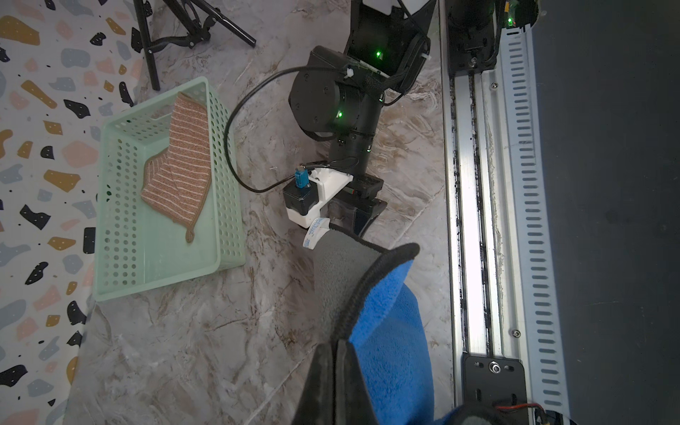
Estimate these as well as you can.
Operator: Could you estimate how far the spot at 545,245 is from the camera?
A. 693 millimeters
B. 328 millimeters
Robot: B
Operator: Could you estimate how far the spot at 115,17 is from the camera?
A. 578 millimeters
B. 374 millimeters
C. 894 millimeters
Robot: A
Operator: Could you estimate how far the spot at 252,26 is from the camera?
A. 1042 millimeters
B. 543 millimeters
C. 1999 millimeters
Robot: B
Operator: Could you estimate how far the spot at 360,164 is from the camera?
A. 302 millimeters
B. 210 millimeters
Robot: A
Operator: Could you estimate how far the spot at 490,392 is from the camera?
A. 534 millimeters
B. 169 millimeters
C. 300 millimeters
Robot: C
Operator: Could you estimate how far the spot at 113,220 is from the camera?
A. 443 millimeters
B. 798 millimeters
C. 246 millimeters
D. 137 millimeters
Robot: A
